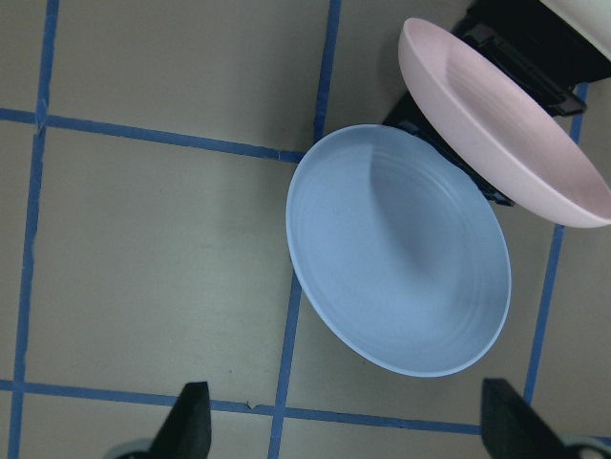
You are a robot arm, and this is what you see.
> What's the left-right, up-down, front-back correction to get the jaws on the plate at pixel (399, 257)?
right by 6 centimetres; up by 1 centimetre; forward by 21 centimetres
